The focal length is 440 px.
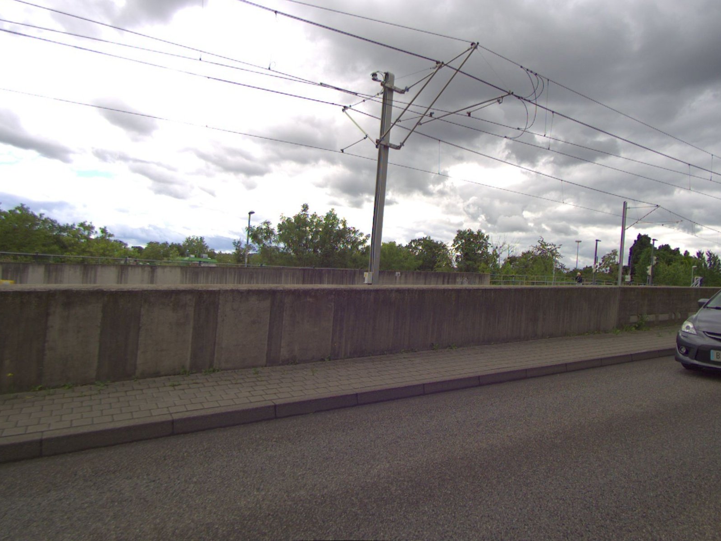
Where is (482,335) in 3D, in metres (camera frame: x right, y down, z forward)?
(2.28, 1.17, 8.39)

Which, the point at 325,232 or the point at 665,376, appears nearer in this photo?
the point at 665,376

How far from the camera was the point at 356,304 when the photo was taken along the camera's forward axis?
674 cm

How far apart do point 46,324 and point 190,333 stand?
1.48m

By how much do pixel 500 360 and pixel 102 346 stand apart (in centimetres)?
543

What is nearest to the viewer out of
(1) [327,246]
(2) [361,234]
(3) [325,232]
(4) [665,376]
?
(4) [665,376]

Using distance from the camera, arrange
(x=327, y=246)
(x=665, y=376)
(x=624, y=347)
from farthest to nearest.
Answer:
(x=327, y=246), (x=624, y=347), (x=665, y=376)

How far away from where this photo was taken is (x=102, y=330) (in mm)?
4812

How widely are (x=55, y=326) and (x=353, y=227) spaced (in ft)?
89.4

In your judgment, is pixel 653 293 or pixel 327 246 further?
pixel 327 246

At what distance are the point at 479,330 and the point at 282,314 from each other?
4.04 meters

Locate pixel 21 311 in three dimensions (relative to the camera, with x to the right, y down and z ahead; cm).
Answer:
(-347, 40, 442)

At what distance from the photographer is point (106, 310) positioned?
4.83 metres

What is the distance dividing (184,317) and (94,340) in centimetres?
97

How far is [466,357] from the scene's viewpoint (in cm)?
686

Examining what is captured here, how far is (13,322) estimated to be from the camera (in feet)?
14.4

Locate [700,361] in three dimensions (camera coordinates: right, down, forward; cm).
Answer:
(610, 158, 818)

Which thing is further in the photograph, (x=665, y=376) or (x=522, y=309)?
(x=522, y=309)

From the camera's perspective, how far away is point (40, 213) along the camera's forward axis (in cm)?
3290

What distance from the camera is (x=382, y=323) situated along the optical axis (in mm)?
7016

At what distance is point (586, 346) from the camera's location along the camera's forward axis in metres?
8.23

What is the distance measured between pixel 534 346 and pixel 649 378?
1.85 meters

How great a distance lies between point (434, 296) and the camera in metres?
7.64
